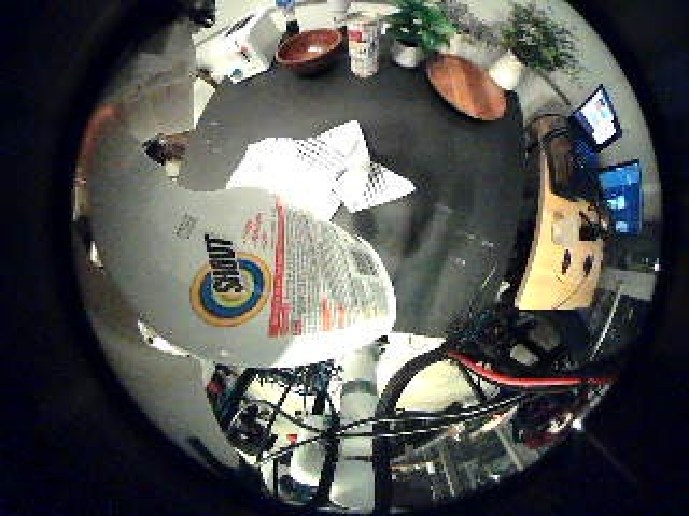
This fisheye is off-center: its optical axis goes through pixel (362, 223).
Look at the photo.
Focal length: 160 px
- How far back from the lens is the surface at (414, 265)?
- ~35.2 centimeters.
- Depth estimate for the surface at (250, 136), please.
- ~35.9 centimeters.
- Need depth of the surface at (405, 168) from the camera.
- ~35.6 centimeters.
- Compute the depth of the surface at (485, 304) in camera coordinates.
- ~35.0 centimeters.
- Estimate the distance from the camera to the surface at (420, 327).
- ~35.0 centimeters.
- What is the distance between the camera and the surface at (433, 267)?
- ~35.2 centimeters.
- I want to know how far the surface at (457, 145) is from the camera.
- ~35.7 centimeters.
